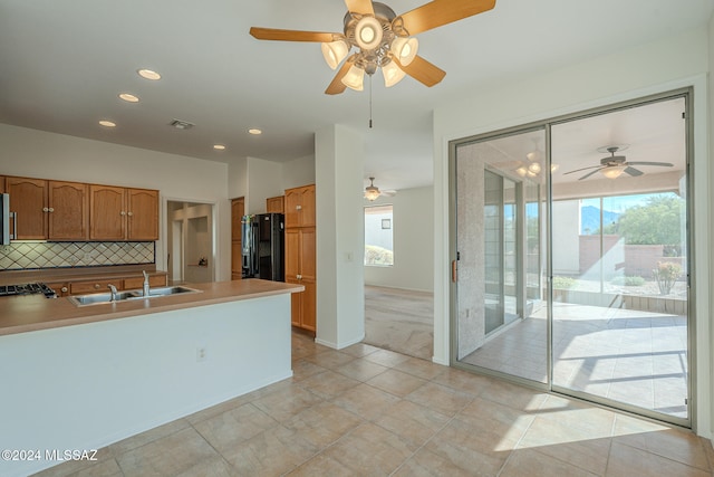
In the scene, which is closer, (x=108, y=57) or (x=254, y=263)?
(x=108, y=57)

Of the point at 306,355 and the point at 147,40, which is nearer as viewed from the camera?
the point at 147,40

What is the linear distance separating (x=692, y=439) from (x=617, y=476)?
2.80ft

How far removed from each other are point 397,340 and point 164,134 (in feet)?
13.7

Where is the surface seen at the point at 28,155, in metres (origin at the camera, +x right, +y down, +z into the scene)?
(-4.15, -1.04, 4.12)

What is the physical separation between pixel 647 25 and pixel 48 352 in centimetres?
448

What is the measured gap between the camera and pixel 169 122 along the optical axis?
3930 mm

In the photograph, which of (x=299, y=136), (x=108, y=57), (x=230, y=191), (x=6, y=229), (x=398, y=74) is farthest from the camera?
(x=230, y=191)

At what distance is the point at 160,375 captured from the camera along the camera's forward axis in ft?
8.16

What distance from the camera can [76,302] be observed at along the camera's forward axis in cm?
249

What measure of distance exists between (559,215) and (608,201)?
1.20 feet

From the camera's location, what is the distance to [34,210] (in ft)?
13.0

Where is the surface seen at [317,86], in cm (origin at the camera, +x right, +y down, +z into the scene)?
(-38, -144, 310)

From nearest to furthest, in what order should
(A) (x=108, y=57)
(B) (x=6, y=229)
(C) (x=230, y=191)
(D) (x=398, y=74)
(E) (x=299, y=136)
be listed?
(D) (x=398, y=74) → (A) (x=108, y=57) → (B) (x=6, y=229) → (E) (x=299, y=136) → (C) (x=230, y=191)

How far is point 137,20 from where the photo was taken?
2.15 m

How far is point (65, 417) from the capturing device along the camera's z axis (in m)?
2.08

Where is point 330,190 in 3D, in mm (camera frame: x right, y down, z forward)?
(-336, -615, 4188)

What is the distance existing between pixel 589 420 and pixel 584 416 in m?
0.07

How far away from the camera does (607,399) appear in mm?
2664

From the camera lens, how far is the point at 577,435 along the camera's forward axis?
7.48ft

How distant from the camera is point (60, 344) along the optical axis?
2102mm

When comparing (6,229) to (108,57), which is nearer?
(108,57)

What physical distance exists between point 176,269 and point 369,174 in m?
5.06
